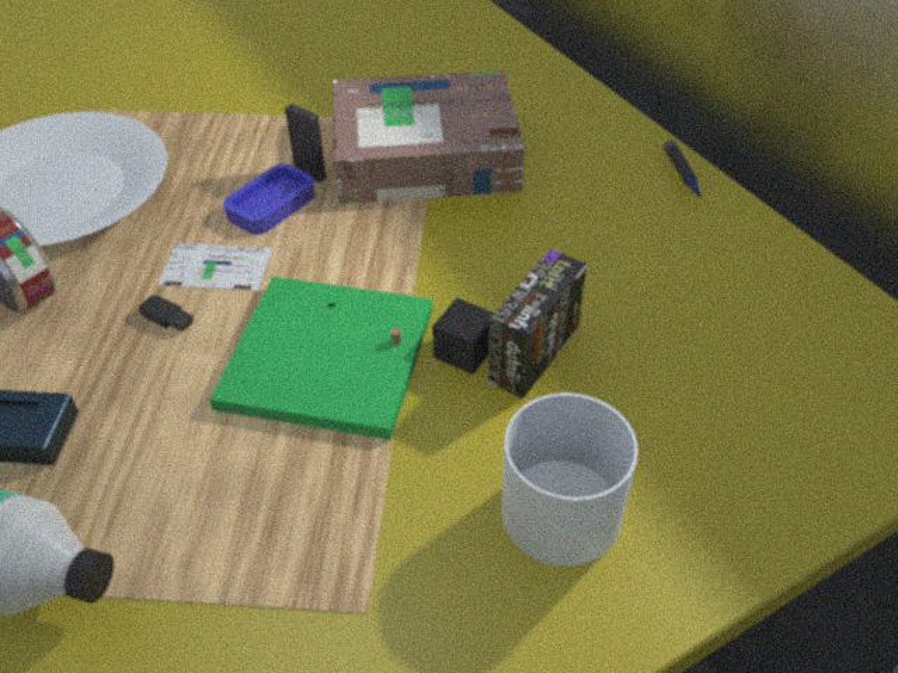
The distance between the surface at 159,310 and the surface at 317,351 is 14.0 centimeters.
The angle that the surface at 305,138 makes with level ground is 90°.
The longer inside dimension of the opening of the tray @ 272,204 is 6.7 centimeters.
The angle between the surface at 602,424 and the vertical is 0°.
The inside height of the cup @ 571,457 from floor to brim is 7.1 centimeters.
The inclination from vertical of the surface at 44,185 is 90°.
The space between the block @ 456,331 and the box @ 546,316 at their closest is 1.3 centimeters.
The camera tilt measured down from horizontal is 46°.
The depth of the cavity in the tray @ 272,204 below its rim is 1.0 centimeters.
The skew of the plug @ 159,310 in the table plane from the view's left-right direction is 32°.
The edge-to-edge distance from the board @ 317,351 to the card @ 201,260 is 1.2 centimeters.
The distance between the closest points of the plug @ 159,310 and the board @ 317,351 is 4.8 centimeters.
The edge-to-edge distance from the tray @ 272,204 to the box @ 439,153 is 2.2 centimeters.
